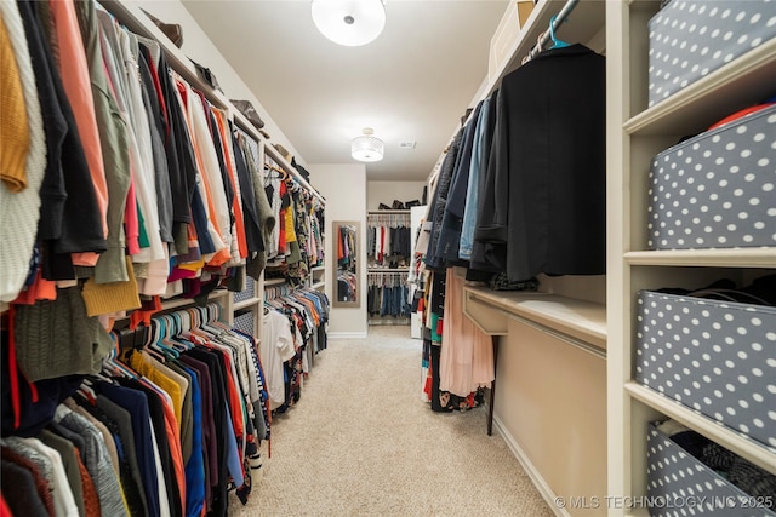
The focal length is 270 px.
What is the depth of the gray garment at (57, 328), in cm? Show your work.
Opposite edges: (15, 343), (113, 343)
Real size ≈ 20.7 cm
Size in the image = 113 - 15 = 98 px
Depth = focal length · real size / size in the image = 270 · 20.7 / 98 = 57.0 cm
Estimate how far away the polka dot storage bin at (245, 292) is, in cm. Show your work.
Opposite edges: (253, 278), (234, 303)
Real size ≈ 19.5 cm
Size in the image = √((253 - 234)² + (303 - 278)²) = 31 px
Depth = focal length · real size / size in the image = 270 · 19.5 / 31 = 169.8 cm
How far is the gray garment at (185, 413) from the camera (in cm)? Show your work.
Opposite edges: (168, 362), (186, 464)
Real size ≈ 35.0 cm
Size in the image = √((186 - 168)² + (464 - 362)²) = 104 px
Depth = focal length · real size / size in the image = 270 · 35.0 / 104 = 90.9 cm
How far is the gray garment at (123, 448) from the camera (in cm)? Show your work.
Opposite edges: (110, 400), (145, 516)
Real size ≈ 31.9 cm
Size in the image = √((145 - 110)² + (516 - 400)²) = 121 px
Depth = focal length · real size / size in the image = 270 · 31.9 / 121 = 71.2 cm
